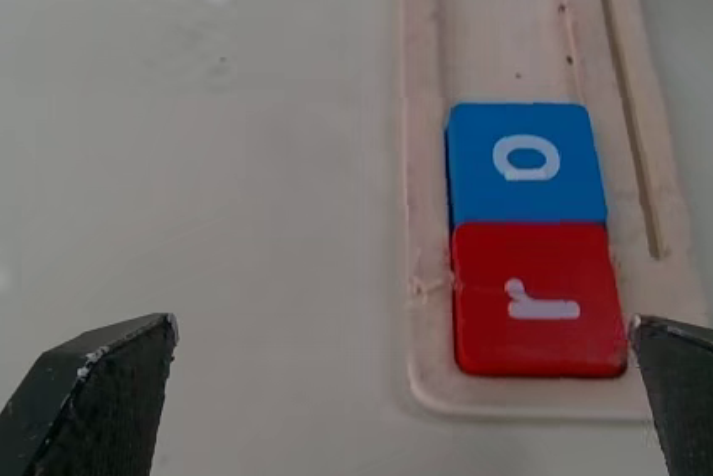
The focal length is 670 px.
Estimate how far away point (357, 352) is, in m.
0.127
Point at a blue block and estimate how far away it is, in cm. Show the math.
Position in the image: (522, 158)
Edge pixels: (448, 165), (598, 161)
Span in pixels = √((598 - 448)² + (165 - 161)²) = 150 px
True span ≈ 3.2 cm
Depth = focal length · true span / span in pixels = 670 · 3.2 / 150 = 14.3 cm
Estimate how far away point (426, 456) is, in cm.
11.9
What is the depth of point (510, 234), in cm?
13.5
